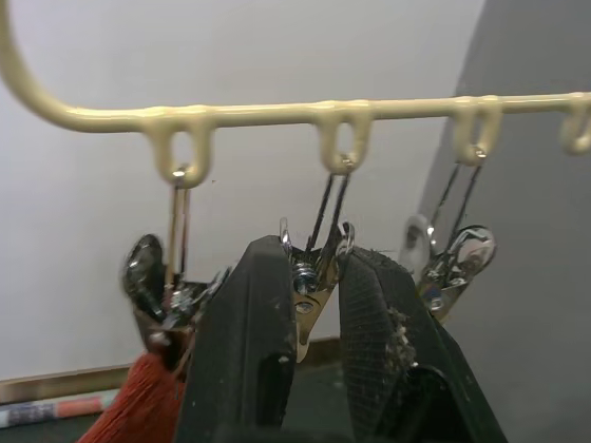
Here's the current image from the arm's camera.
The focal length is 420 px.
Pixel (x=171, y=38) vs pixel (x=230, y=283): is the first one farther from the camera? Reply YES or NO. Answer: YES
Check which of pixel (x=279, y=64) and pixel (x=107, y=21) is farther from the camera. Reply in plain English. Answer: When pixel (x=279, y=64) and pixel (x=107, y=21) are compared by camera distance, the farther is pixel (x=279, y=64).
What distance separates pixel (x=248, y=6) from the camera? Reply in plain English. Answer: The depth of pixel (x=248, y=6) is 55 cm.
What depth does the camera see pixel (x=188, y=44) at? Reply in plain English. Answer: The distance between the lens and pixel (x=188, y=44) is 55 cm.
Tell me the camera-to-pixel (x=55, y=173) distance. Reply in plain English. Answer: The distance from the camera to pixel (x=55, y=173) is 57 cm.
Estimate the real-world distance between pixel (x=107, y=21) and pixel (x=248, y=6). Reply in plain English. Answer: The Euclidean distance from pixel (x=107, y=21) to pixel (x=248, y=6) measures 18 cm.
